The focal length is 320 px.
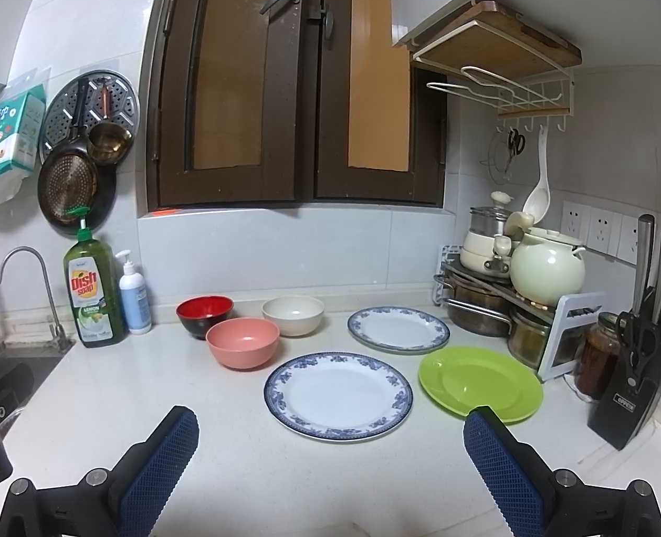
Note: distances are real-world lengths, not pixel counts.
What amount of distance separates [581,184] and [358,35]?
0.637m

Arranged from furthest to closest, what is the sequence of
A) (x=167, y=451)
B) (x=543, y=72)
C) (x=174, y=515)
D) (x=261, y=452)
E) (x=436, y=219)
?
(x=436, y=219)
(x=543, y=72)
(x=261, y=452)
(x=174, y=515)
(x=167, y=451)

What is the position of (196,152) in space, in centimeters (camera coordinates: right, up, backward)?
(-30.8, 27.8, -67.5)

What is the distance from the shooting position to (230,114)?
665 mm

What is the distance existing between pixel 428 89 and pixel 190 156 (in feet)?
2.040

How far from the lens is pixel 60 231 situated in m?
0.559

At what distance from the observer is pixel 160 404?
0.399m

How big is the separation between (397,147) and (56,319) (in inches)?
36.26

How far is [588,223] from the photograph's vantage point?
20.46 inches

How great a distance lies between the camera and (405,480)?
294 millimetres

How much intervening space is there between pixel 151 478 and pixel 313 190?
73.3 centimetres

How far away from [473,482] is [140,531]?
357 mm

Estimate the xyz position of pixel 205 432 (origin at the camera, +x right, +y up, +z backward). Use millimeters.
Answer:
(-164, -207, -356)

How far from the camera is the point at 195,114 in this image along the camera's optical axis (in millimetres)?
648

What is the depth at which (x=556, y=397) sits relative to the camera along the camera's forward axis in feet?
1.384

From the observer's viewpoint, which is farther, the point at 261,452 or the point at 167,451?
the point at 261,452

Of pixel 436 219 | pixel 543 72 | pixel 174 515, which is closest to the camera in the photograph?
pixel 174 515

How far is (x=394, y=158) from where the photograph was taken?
2.616 ft

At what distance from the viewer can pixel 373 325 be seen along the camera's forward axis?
2.250ft

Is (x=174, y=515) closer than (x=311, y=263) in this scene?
Yes

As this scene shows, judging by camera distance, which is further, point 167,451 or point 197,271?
point 197,271

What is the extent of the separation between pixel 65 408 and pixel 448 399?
60.4cm

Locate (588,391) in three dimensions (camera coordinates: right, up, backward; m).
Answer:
(0.456, -0.197, -0.402)
